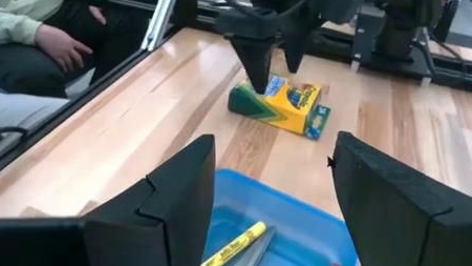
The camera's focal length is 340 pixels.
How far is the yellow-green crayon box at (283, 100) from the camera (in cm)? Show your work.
Real size: about 12.2 cm
Edge pixels: (236, 85), (328, 116)
Apparent size = sqrt((328 - 236)^2 + (116 - 85)^2) = 97 px
Distance from the camera = focal length * real size / apparent size = 340 * 12.2 / 97 = 42.8 cm
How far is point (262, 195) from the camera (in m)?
0.284
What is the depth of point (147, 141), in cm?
37.1
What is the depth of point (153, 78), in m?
0.475
